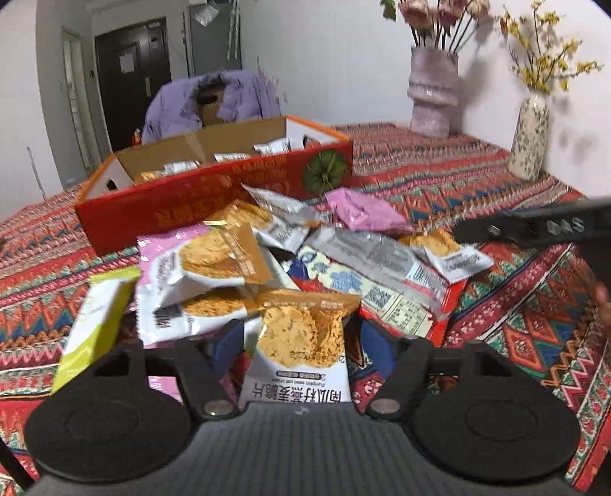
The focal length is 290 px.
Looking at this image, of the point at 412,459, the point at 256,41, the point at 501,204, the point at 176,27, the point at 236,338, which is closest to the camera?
the point at 412,459

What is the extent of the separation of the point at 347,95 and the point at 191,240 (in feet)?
3.97

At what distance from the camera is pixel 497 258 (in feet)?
0.79

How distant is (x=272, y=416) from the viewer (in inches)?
2.22

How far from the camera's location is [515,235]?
13.7cm

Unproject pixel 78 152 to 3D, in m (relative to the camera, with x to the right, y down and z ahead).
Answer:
(-2.572, -1.159, 2.344)

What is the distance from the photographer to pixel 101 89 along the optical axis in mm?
2998

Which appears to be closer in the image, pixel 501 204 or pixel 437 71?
pixel 501 204

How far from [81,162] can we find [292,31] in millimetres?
2747

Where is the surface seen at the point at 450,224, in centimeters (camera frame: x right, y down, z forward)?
(16.6, -3.3, 29.1)

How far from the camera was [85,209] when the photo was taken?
22.9 cm

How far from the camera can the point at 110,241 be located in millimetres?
262

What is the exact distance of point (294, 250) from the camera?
8.64 inches

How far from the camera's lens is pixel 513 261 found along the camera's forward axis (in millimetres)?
234

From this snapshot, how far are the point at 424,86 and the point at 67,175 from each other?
3030 millimetres

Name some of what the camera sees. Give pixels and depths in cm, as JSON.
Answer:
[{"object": "red cardboard box", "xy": [214, 198], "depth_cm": 28.9}, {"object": "yellow-green packet", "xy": [95, 316], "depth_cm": 16.5}, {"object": "orange-and-white oat crisp packet", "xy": [301, 343], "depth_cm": 15.2}]

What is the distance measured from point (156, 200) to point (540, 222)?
12.64 inches

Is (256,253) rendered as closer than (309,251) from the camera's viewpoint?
Yes
